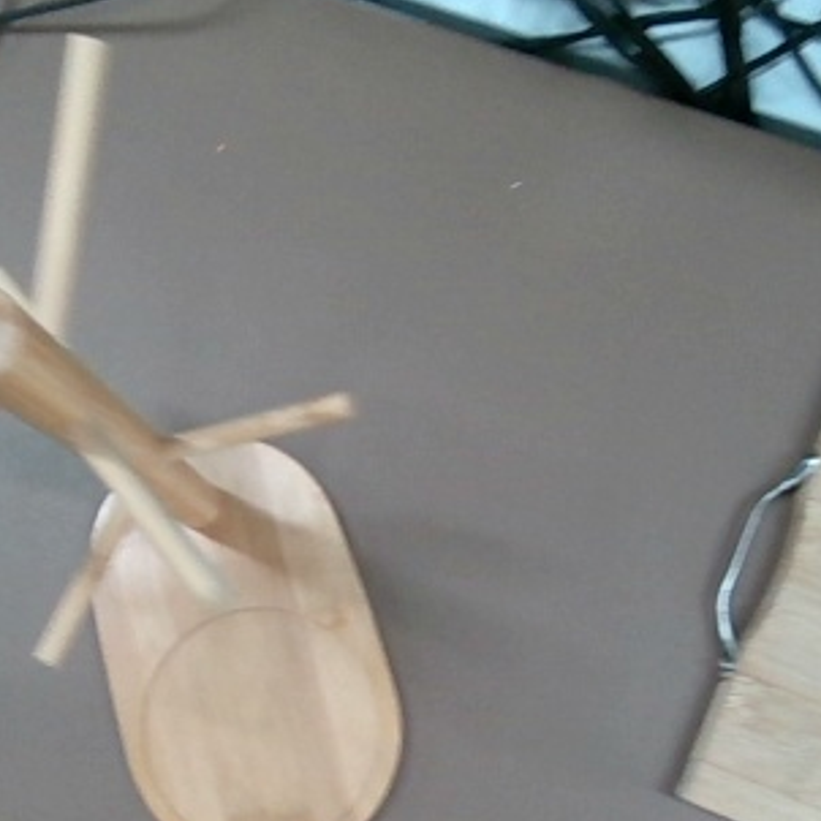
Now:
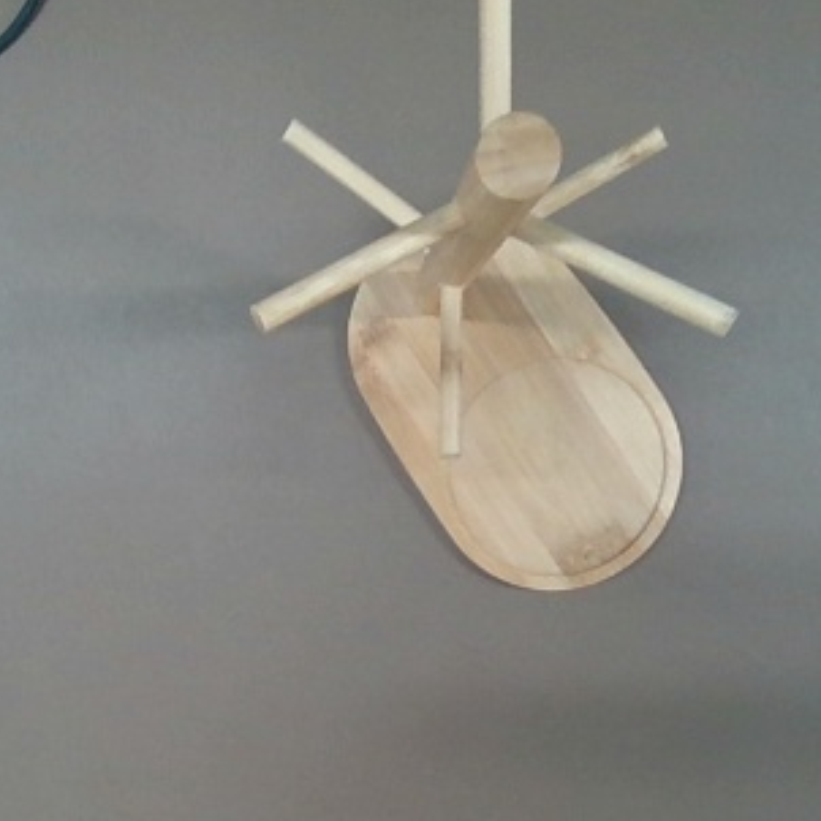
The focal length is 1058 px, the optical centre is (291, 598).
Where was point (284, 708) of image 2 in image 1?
out of view
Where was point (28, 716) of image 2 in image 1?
out of view
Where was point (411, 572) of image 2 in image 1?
[81, 783]
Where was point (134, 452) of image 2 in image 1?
out of view
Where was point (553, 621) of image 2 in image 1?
out of view
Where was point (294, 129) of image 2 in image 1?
out of view
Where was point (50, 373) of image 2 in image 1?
out of view
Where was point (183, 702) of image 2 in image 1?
out of view
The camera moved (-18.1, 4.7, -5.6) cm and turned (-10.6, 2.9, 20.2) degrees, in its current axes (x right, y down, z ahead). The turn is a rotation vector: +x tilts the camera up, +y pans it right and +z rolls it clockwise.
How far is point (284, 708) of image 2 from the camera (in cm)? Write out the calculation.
Match in image 1: out of view, so can't triangulate
Depth ≈ 61.9 cm
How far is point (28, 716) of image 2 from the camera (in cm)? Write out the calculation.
Match in image 1: out of view, so can't triangulate
Depth ≈ 62.7 cm
